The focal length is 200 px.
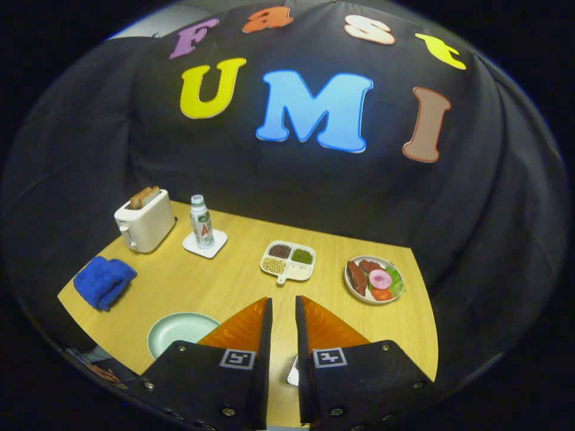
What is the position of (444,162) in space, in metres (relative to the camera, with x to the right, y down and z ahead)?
(0.462, -0.187, 0.424)

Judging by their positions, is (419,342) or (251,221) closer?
(419,342)

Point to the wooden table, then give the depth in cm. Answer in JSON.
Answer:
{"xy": [234, 287], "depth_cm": 46.4}

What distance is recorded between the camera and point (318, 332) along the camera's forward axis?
0.086m

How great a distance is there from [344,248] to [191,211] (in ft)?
1.662

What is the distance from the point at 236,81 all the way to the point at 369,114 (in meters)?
0.390

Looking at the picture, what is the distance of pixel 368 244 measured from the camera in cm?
67.1

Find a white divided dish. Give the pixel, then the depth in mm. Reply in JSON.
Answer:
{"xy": [288, 261], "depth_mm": 558}

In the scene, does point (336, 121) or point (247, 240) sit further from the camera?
point (247, 240)

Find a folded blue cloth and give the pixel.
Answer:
(103,282)

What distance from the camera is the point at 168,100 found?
1.656ft

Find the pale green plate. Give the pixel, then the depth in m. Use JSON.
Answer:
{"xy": [179, 330], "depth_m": 0.313}

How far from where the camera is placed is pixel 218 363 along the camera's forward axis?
0.171 ft

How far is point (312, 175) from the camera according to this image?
1.883 ft

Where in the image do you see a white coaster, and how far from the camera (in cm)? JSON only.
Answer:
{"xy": [212, 249], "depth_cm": 57.4}

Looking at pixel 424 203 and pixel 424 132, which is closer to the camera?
pixel 424 132

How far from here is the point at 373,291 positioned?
463 mm

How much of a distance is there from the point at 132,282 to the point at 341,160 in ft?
2.387

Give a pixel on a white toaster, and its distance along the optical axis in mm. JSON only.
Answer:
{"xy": [145, 220], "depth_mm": 480}

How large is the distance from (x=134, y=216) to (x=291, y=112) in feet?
1.825

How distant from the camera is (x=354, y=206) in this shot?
60.3cm

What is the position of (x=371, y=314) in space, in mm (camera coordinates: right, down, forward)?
(218, 290, 412)

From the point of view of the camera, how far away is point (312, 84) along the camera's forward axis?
1.302ft
